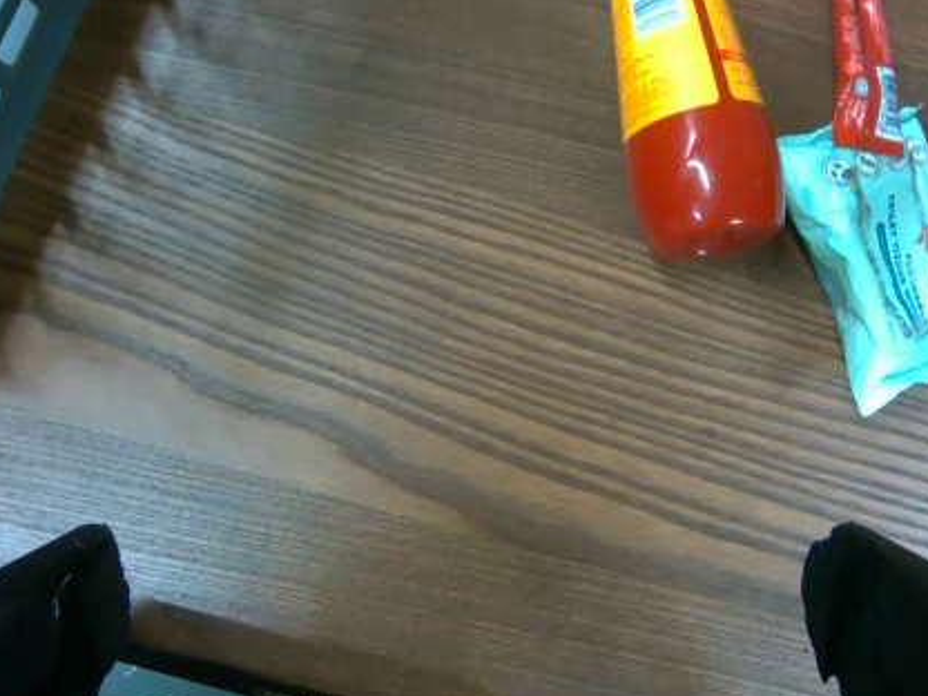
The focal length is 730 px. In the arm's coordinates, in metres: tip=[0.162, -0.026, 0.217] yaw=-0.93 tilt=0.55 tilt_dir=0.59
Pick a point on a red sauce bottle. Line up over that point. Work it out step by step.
Red sauce bottle: pixel (701, 141)
Going straight down, the gripper lands at: (453, 431)
Offset right in the image ~ 0.095 m
Offset up in the image ~ 0.117 m
Image right, in the arm's axes = (cos(yaw), sin(yaw)) = (cos(-0.93), sin(-0.93)) = (0.598, -0.802)
Image up, in the arm's axes = (-sin(yaw), cos(yaw)) = (0.802, 0.598)
Move = offset right * image right + offset up * image up = 0.095 * (0.598, -0.802) + 0.117 * (0.802, 0.598) = (0.151, -0.006) m
New position = tip + move = (0.162, -0.026) + (0.151, -0.006) = (0.313, -0.032) m
Distance to move = sqrt(0.151**2 + (-0.006)**2) = 0.151 m
Already lined up (within 0.02 m)? 0.151 >= 0.02, so no
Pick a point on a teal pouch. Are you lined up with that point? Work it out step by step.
Teal pouch: pixel (868, 206)
Going straight down, the gripper lands at: (453, 431)
Offset right in the image ~ 0.178 m
Offset up in the image ~ 0.100 m
Image right, in the arm's axes = (cos(yaw), sin(yaw)) = (cos(-0.93), sin(-0.93)) = (0.598, -0.802)
Image up, in the arm's axes = (-sin(yaw), cos(yaw)) = (0.802, 0.598)
Move = offset right * image right + offset up * image up = 0.178 * (0.598, -0.802) + 0.100 * (0.802, 0.598) = (0.187, -0.083) m
New position = tip + move = (0.162, -0.026) + (0.187, -0.083) = (0.349, -0.109) m
Distance to move = sqrt(0.187**2 + (-0.083)**2) = 0.205 m
Lined up (within 0.02 m)? 0.205 >= 0.02, so no
